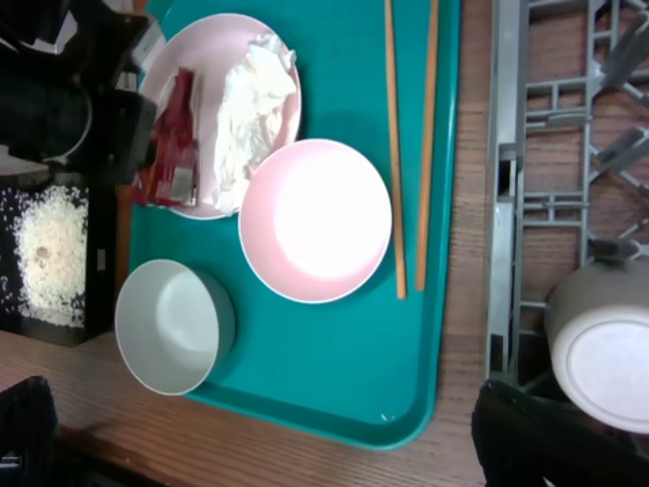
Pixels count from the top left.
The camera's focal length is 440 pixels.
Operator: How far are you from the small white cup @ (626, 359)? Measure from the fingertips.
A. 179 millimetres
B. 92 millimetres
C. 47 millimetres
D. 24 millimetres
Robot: A
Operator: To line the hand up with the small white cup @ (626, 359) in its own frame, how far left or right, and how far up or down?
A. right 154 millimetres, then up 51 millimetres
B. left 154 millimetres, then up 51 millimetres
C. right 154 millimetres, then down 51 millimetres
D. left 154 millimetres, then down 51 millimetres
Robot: C
